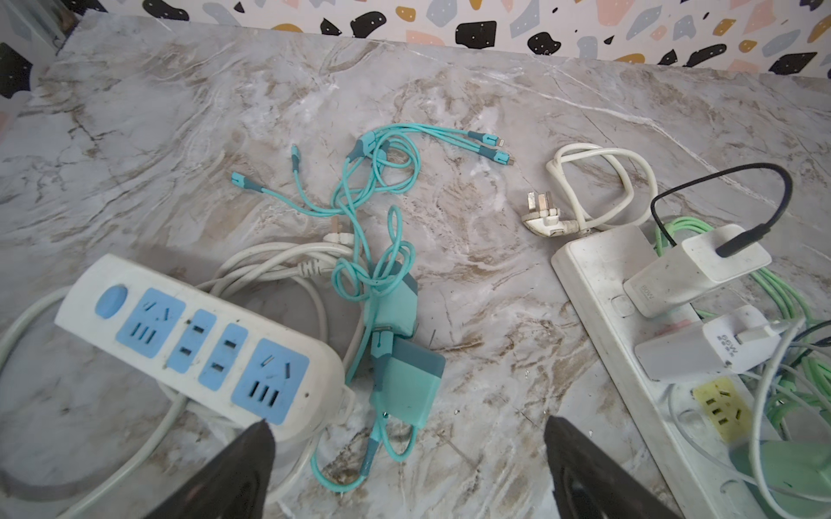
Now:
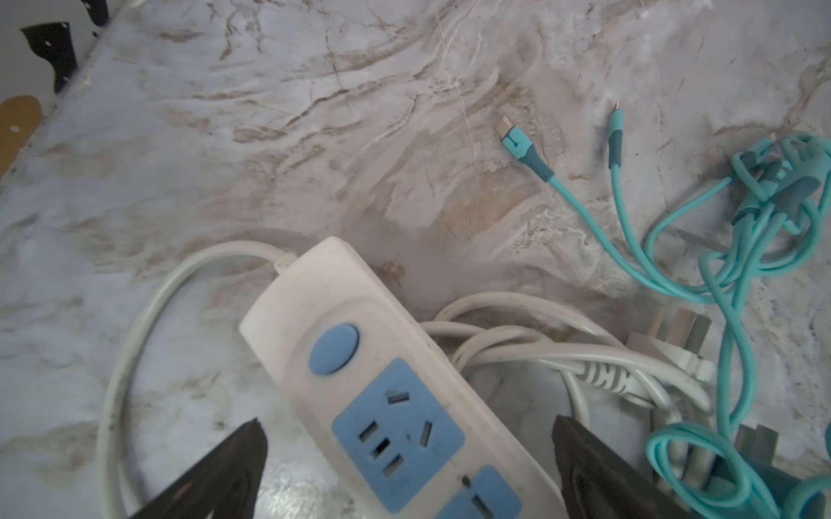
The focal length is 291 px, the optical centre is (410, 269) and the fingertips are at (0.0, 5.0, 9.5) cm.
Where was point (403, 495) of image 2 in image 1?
[157, 347]
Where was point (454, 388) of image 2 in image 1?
[178, 287]
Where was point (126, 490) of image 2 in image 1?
out of view
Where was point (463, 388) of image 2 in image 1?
[183, 285]
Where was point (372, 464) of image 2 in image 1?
[139, 343]
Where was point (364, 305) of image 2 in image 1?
[127, 274]
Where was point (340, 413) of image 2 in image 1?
[119, 329]
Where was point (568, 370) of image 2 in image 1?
[291, 275]
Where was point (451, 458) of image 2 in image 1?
[180, 316]
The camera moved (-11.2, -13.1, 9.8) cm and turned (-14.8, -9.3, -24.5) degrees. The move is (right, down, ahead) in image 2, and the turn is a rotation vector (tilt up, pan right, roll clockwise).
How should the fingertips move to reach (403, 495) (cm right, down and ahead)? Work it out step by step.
Match in image 1: (157, 347)
Lens distortion: small
Without the rotation = (157, 347) rotated by (14.8, 9.3, 24.5) degrees = (234, 178)
Parallax in y = 178 - 495 = -317 px
Pixels from centre = 178 - 269 = -91 px
Depth = (focal length × move down - pixels from centre × move ahead) / parallax = (291 × (-13.1) - (-91) × 9.8) / (-317) = (-3812.1 - (-891.8)) / (-317) = -2920.3 / (-317) = 9.2 cm
Right of the camera ≈ -0.2 cm
Down from the camera ≈ 6.7 cm
From the fingertips = (right, down, depth) - fingertips = (-0.2, 6.7, 9.2) - (0.0, 5.0, 9.5) = (-0.2, 1.7, -0.3) cm
Between the fingers? maybe
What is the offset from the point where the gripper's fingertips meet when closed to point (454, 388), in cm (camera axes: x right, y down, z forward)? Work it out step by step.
Match in image 1: (178, 287)
Lens distortion: small
Without the rotation = (178, 287) rotated by (14.8, 9.3, 24.5) degrees = (263, 131)
Parallax in y = 131 - 388 = -257 px
Pixels from centre = 131 - 269 = -138 px
Depth = (focal length × move down - pixels from centre × move ahead) / parallax = (291 × (-13.1) - (-138) × 9.8) / (-257) = (-3812.1 - (-1352.4)) / (-257) = -2459.7 / (-257) = 9.6 cm
Right of the camera ≈ 1.4 cm
Down from the camera ≈ 3.7 cm
From the fingertips = (right, down, depth) - fingertips = (1.4, 3.7, 9.6) - (0.0, 5.0, 9.5) = (1.4, -1.3, 0.1) cm
Between the fingers? maybe
